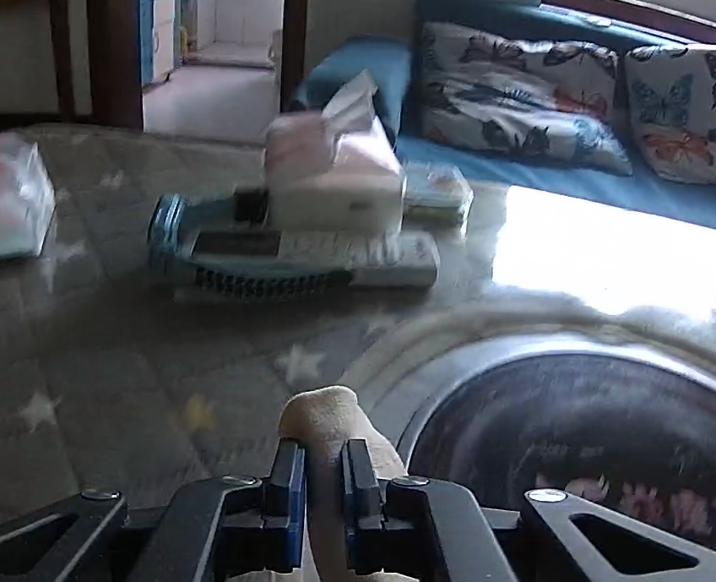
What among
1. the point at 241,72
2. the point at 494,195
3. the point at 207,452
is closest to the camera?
the point at 207,452

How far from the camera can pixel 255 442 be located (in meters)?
0.27

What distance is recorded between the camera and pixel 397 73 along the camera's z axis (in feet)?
4.99

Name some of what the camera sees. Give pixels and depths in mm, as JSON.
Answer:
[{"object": "dark round inset", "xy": [580, 434], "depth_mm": 292}, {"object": "blue tray", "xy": [182, 265], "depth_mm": 346}, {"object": "sofa", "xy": [698, 206], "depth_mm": 1499}]

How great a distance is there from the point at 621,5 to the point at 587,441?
2277 millimetres

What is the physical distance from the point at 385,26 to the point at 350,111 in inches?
67.92

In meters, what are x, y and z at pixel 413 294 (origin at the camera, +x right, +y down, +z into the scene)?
(0.034, 0.002, 0.381)

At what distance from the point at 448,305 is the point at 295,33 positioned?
6.235 ft

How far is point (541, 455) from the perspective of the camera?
10.94 inches

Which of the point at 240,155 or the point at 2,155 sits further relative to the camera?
the point at 240,155

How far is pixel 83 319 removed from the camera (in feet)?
1.07

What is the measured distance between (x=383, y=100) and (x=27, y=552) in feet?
4.35

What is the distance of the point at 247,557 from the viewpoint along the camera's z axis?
99 millimetres

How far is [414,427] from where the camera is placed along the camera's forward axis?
28.7 centimetres

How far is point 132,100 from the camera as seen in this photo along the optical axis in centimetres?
242.8

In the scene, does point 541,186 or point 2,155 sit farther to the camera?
point 541,186

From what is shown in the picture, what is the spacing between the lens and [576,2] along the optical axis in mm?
2077

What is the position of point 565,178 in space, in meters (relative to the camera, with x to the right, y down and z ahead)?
(0.522, -0.282, 1.504)
